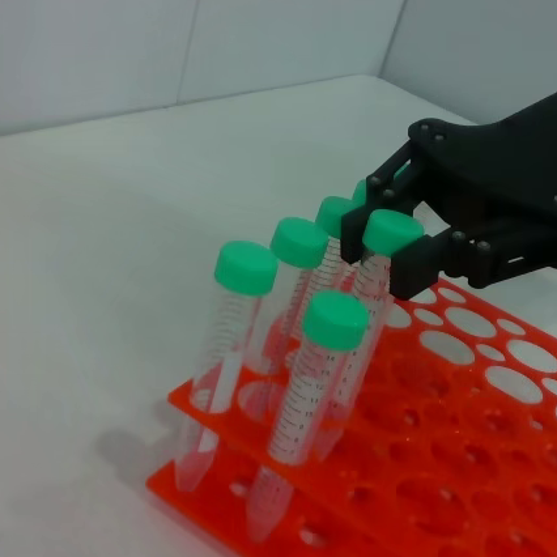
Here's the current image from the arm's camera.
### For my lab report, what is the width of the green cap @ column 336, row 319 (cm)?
I'd estimate 2.0 cm.

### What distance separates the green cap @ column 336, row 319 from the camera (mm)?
About 256 mm from the camera.

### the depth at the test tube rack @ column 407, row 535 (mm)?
The camera is 277 mm from the test tube rack @ column 407, row 535.

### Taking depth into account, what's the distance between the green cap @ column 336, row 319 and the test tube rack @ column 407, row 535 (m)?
Best guess: 0.082 m.

